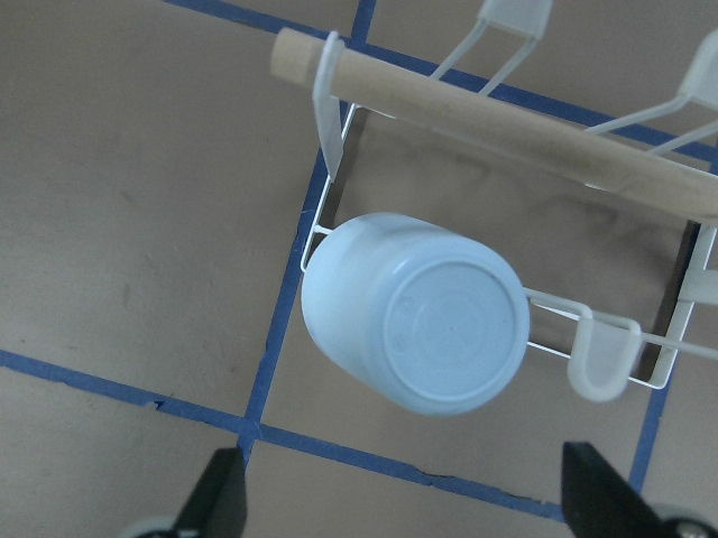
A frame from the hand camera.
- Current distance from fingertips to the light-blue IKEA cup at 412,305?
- 1.8 inches
